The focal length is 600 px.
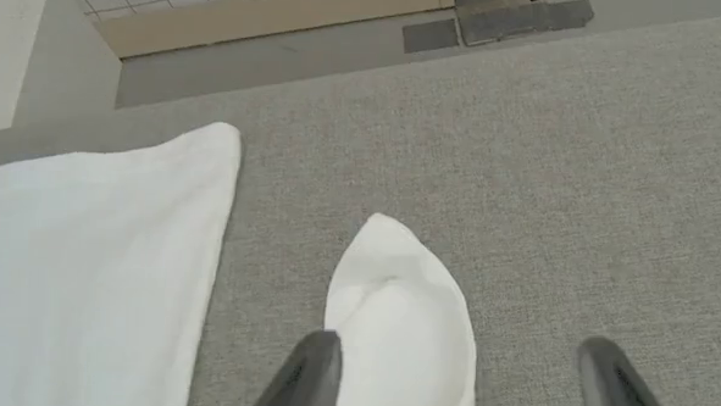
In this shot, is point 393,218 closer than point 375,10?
Yes

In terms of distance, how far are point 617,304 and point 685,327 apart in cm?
2.5

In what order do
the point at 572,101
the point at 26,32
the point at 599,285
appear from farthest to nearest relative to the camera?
the point at 26,32 → the point at 572,101 → the point at 599,285

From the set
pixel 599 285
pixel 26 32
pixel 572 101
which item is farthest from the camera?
pixel 26 32

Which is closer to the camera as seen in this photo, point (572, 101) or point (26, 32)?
point (572, 101)

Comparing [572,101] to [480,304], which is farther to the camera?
[572,101]

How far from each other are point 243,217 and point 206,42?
679 millimetres

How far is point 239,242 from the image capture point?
0.26 meters

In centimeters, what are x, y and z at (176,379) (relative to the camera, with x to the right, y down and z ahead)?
(-6.9, 6.7, 22.7)

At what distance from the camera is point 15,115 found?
2.276 feet

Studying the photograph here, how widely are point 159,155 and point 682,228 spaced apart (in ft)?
0.77

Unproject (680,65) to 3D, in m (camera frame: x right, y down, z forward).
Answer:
(0.152, -0.066, 0.280)

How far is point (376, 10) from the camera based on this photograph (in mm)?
842

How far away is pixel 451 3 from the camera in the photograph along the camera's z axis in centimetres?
82.6

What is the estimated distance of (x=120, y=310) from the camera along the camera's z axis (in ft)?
0.82

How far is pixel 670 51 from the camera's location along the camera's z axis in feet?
0.94

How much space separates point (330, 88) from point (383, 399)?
6.66 inches

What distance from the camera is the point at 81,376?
238mm

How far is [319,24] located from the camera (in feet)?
2.83

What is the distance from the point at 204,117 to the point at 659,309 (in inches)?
9.00

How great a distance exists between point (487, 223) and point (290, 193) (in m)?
0.09

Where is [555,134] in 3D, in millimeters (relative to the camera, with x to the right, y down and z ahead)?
(88, -31, 267)

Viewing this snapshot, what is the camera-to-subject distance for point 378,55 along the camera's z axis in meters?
0.82
